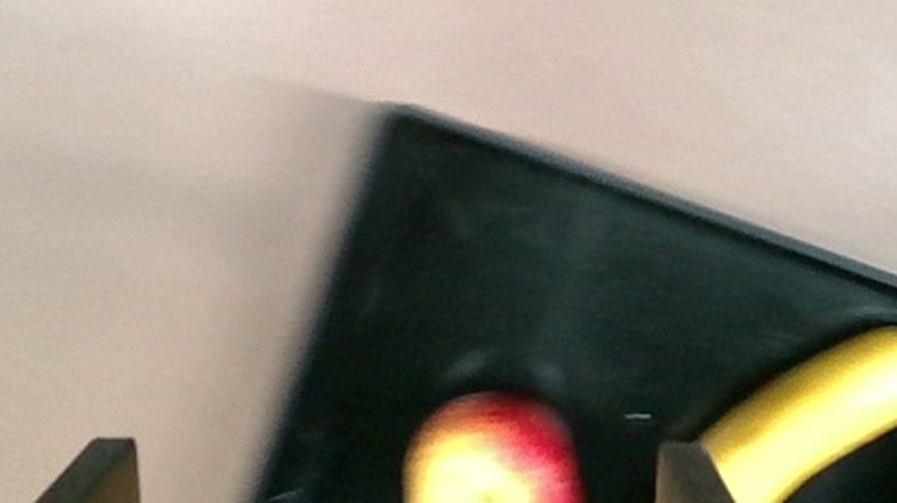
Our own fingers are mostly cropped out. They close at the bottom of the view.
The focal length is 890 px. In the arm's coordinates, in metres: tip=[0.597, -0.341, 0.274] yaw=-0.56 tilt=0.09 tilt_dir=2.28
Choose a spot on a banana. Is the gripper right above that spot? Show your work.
Banana: at (879, 378)
Going straight down, the gripper lands at: (482, 244)
Error right in the picture ≈ 0.182 m
Error up in the picture ≈ -0.057 m
Picture right, in the arm's axes = (cos(yaw), sin(yaw)) = (cos(-0.56), sin(-0.56)) = (0.847, -0.531)
Picture up, in the arm's axes = (-sin(yaw), cos(yaw)) = (0.531, 0.847)
Move = error right × picture right + error up × picture up = 0.182 × (0.847, -0.531) + (-0.057) × (0.531, 0.847) = (0.124, -0.145) m
Goal = tip + move = (0.597, -0.341) + (0.124, -0.145) = (0.721, -0.486) m
Distance to move = √(0.124² + (-0.145)²) = 0.191 m
Lined up (within 0.02 m)? 0.191 ≥ 0.02, so no
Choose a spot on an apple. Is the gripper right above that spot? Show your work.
Apple: at (495, 488)
Going straight down, the gripper lands at: (482, 244)
Error right in the picture ≈ 0.008 m
Error up in the picture ≈ -0.099 m
Picture right, in the arm's axes = (cos(yaw), sin(yaw)) = (cos(-0.56), sin(-0.56)) = (0.847, -0.531)
Picture up, in the arm's axes = (-sin(yaw), cos(yaw)) = (0.531, 0.847)
Move = error right × picture right + error up × picture up = 0.008 × (0.847, -0.531) + (-0.099) × (0.531, 0.847) = (-0.046, -0.088) m
Goal = tip + move = (0.597, -0.341) + (-0.046, -0.088) = (0.551, -0.429) m
Distance to move = √((-0.046)² + (-0.088)²) = 0.099 m
Lined up (within 0.02 m)? 0.099 ≥ 0.02, so no
